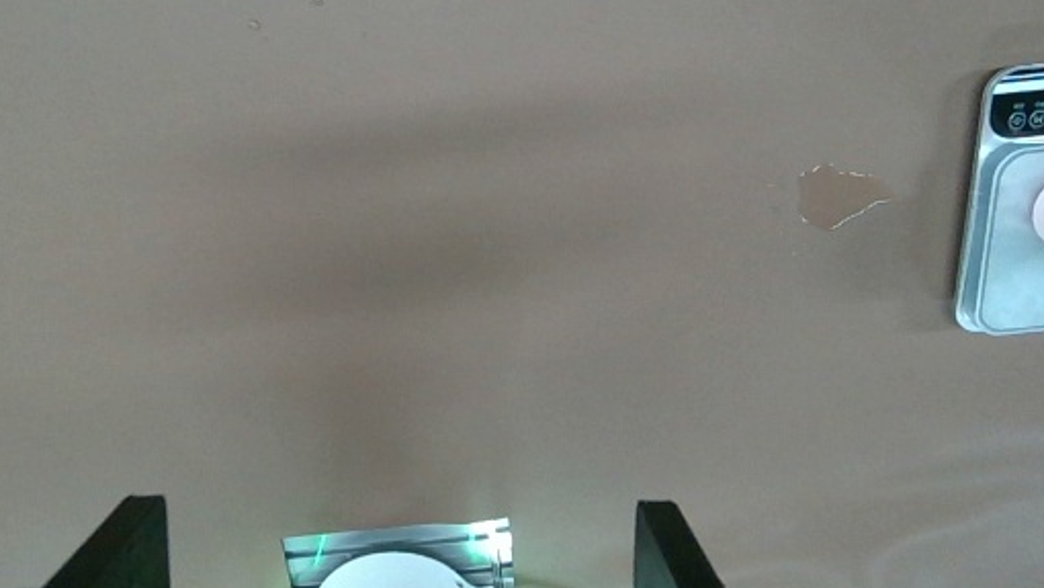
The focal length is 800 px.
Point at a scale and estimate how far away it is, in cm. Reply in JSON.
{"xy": [1032, 238], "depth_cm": 56.2}
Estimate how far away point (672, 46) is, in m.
0.538
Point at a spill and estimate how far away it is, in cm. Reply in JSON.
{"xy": [832, 197], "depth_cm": 58.0}
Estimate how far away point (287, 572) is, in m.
0.692
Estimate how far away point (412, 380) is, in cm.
62.6
